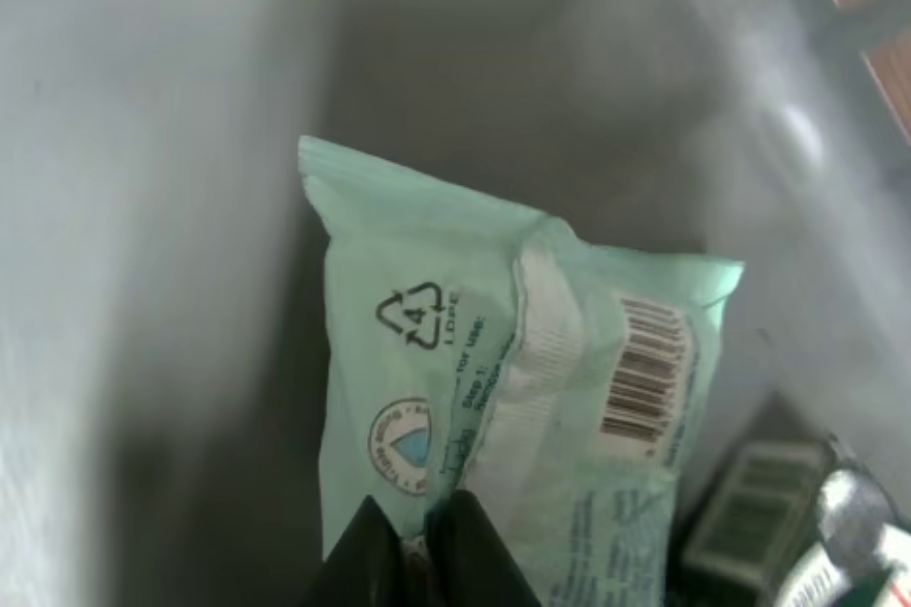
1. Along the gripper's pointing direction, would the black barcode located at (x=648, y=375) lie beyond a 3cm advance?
No
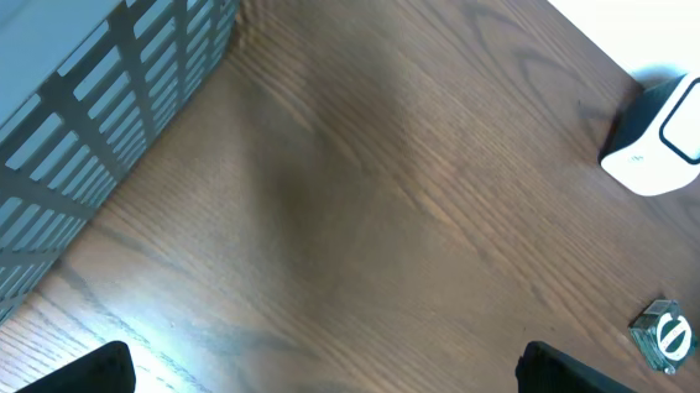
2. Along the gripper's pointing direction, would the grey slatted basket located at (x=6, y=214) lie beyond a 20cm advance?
No
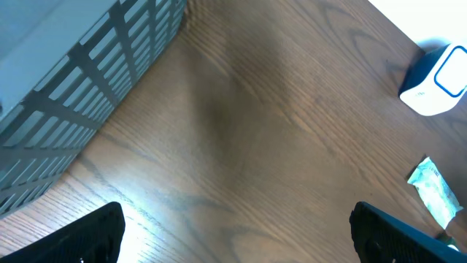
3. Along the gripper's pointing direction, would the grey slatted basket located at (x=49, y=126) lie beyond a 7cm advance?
Yes
